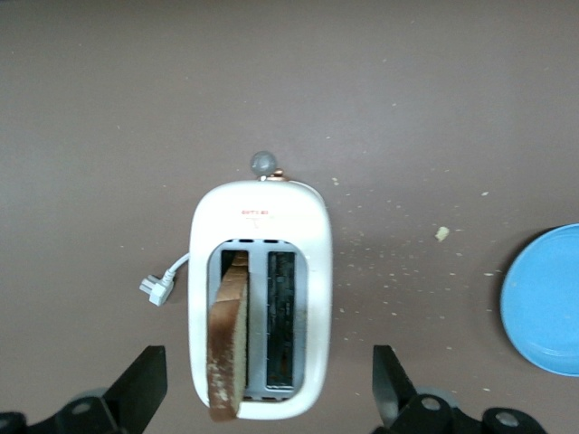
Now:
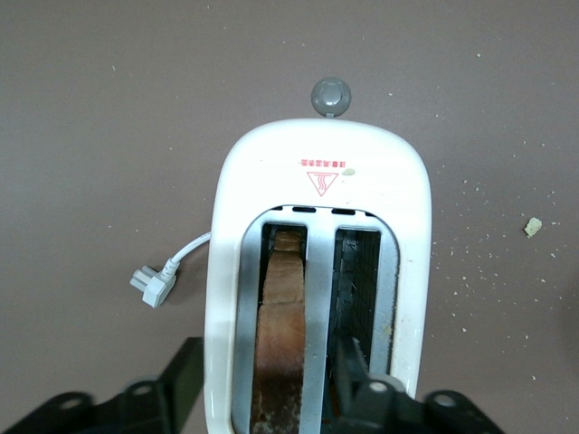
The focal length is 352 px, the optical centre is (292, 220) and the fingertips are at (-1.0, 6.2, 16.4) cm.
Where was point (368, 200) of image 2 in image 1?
[285, 233]
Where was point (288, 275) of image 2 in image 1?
[233, 283]
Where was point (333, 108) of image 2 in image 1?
[265, 171]
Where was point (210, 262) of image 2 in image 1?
[189, 275]
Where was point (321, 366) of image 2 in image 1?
[263, 339]
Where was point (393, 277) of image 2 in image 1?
[304, 281]
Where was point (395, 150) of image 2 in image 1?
[302, 200]
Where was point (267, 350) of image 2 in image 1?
[213, 326]
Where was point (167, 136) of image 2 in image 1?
[161, 176]
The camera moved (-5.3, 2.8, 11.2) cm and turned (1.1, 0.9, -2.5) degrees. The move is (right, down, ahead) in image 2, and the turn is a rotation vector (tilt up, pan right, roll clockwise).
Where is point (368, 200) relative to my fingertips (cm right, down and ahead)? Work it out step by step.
Match in image 1: (285, 233)
Lens distortion: small
Corrected for the turn = (285, 233) rotated by (-1.1, -0.9, 2.5) degrees = (279, 239)
Disparity in x = 279 − 368 = -89 px
Pixels from centre = 279 − 292 = -13 px
Depth = (focal length × move right − pixels from centre × move ahead) / disparity = (352 × (-5.3) − (-13) × 11.2) / (-89) = (-1865.6 − (-145.6)) / (-89) = -1720 / (-89) = 19.3 cm
Right of the camera = (x − centre x) × depth / focal length = (368 − 292) × 19.3 / 352 = 4.2 cm
Down from the camera = (y − centre y) × depth / focal length = (200 − 220) × 19.3 / 352 = -1.1 cm
From the fingertips = (right, down, depth) − fingertips = (4.2, -1.1, 19.3) − (-1.0, 6.2, 16.4) = (5.2, -7.3, 2.9) cm
Between the fingers? no
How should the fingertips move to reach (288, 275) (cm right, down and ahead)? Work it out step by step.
Match in image 1: (233, 283)
Lens distortion: small
Corrected for the turn = (233, 283) rotated by (-1.1, -0.9, 2.5) degrees = (224, 287)
Disparity in x = 224 − 288 = -64 px
Pixels from centre = 224 − 292 = -68 px
Depth = (focal length × move right − pixels from centre × move ahead) / disparity = (352 × (-5.3) − (-68) × 11.2) / (-64) = (-1865.6 − (-761.6)) / (-64) = -1104 / (-64) = 17.2 cm
Right of the camera = (x − centre x) × depth / focal length = (288 − 292) × 17.2 / 352 = -0.2 cm
Down from the camera = (y − centre y) × depth / focal length = (275 − 220) × 17.2 / 352 = 2.7 cm
From the fingertips = (right, down, depth) − fingertips = (-0.2, 2.7, 17.2) − (-1.0, 6.2, 16.4) = (0.8, -3.5, 0.8) cm
Between the fingers? no
